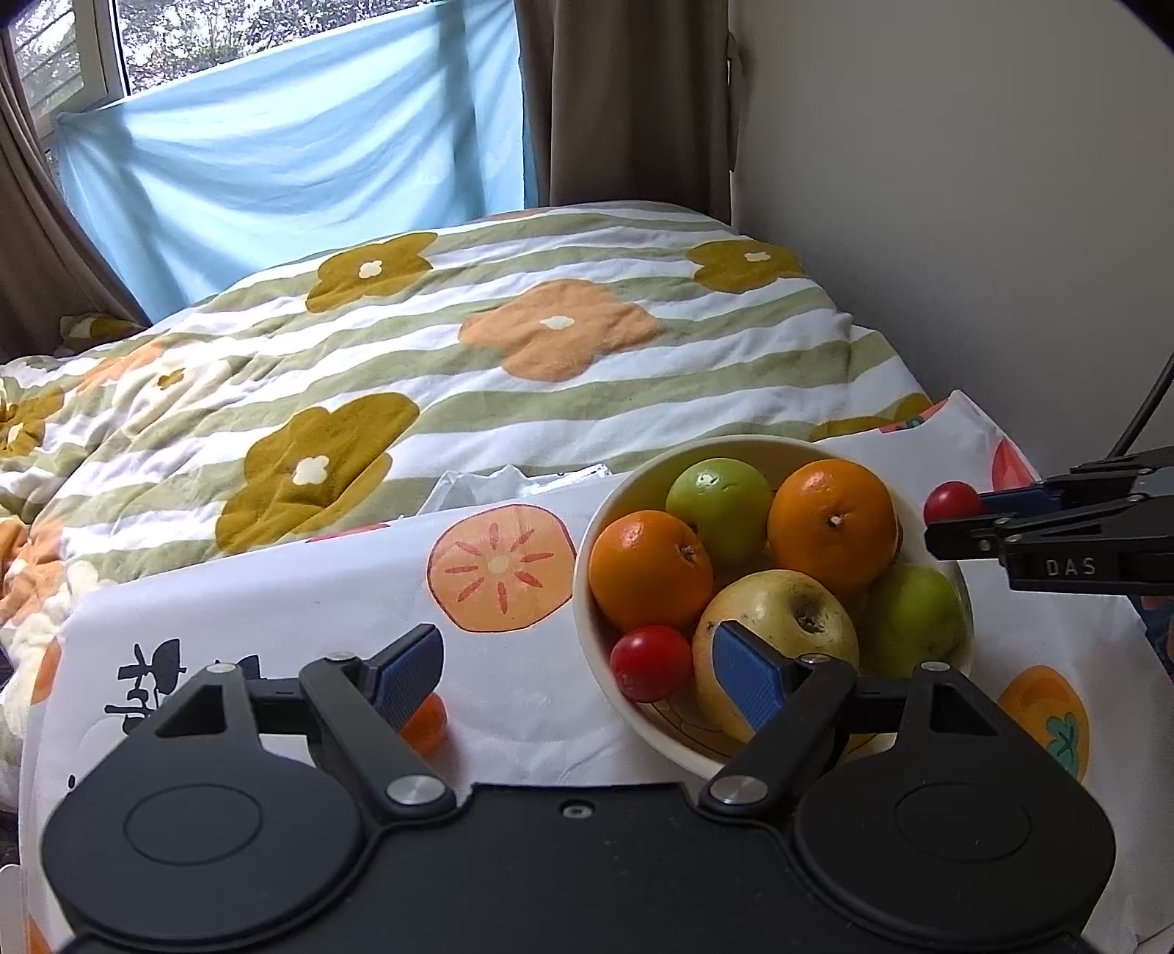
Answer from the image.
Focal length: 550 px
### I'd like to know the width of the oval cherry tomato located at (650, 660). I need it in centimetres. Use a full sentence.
The real width of the oval cherry tomato located at (650, 660) is roughly 3.2 centimeters.

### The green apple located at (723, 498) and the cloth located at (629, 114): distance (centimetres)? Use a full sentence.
Measured in 3D, the distance from the green apple located at (723, 498) to the cloth located at (629, 114) is 129.3 centimeters.

